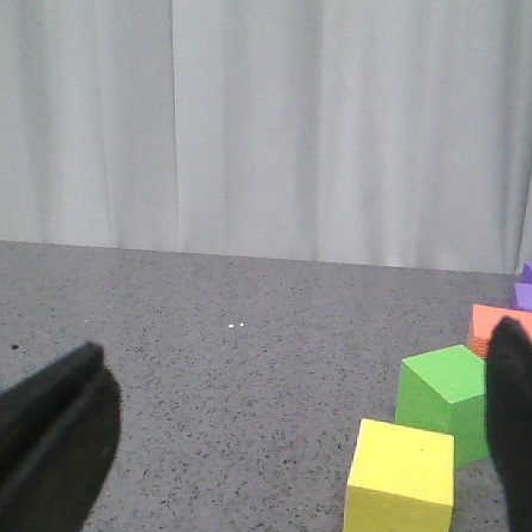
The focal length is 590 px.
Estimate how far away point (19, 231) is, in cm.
79.7
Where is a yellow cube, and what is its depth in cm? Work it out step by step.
Location: (399, 503)
Edges: (346, 489), (452, 510)
Size in pixels = √((452 − 346)² + (510 − 489)²) = 108 px
True size ≈ 5.9 cm
Depth = focal length × true size ÷ size in pixels = 590 × 5.9 ÷ 108 = 32.2 cm
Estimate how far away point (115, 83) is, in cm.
71.2
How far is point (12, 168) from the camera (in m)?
0.764
